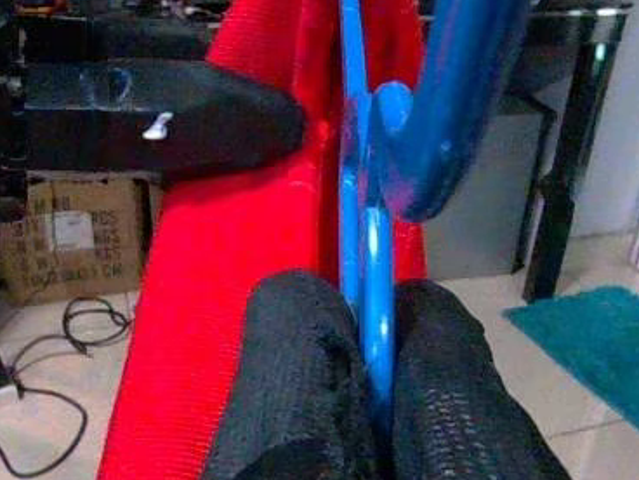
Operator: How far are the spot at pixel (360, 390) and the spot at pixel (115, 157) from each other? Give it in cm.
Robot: About 10.6 centimeters
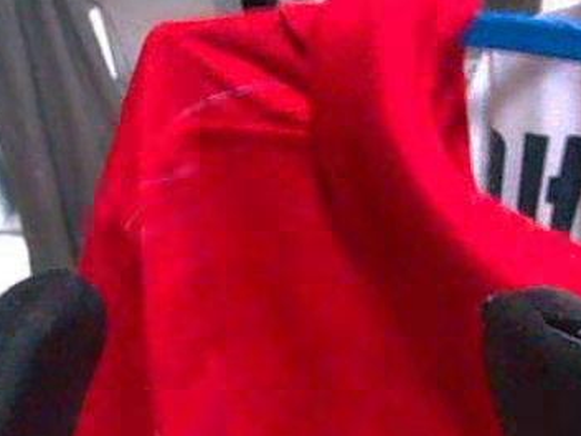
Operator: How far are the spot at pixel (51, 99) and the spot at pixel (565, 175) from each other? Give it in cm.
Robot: About 86.5 centimeters
